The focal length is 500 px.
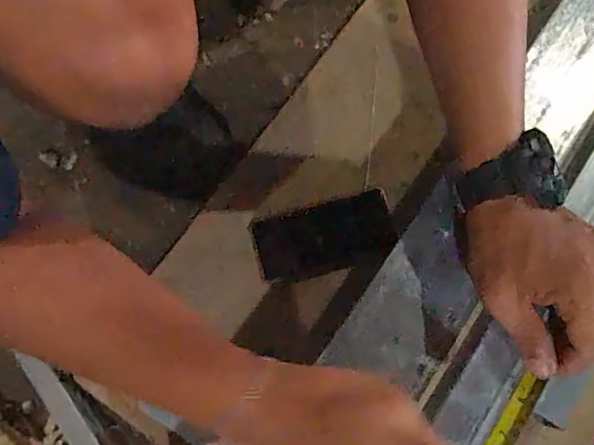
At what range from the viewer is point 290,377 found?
25.2cm

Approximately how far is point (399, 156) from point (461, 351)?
0.316m

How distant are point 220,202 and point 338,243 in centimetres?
14.9

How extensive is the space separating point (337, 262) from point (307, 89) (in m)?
0.232

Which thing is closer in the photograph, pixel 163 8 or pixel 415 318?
pixel 163 8

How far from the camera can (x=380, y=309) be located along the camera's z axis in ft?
1.207

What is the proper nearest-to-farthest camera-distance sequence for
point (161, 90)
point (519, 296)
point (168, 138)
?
point (161, 90) < point (519, 296) < point (168, 138)

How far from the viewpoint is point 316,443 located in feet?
0.755

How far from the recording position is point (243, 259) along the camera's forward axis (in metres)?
0.577

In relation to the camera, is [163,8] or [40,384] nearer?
[163,8]

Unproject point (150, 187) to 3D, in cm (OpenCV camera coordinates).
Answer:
(-17.8, -4.2, 62.1)

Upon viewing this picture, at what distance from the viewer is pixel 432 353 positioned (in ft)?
1.149

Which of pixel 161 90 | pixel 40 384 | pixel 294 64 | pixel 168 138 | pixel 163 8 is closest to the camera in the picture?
pixel 163 8

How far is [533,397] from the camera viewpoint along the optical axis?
32.3cm

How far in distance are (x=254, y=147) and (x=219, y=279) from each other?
0.547 feet

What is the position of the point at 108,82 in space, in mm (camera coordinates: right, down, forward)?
(-94, -70, 257)

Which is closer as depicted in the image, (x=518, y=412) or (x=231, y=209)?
(x=518, y=412)

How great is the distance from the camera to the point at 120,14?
0.769 feet

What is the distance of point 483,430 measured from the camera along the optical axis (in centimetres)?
32.5

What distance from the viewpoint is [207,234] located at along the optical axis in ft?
1.957

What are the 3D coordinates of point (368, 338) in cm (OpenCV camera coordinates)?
(5.2, 8.5, 35.9)

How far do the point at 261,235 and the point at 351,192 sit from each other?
0.120 meters

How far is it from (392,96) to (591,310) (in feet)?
1.340
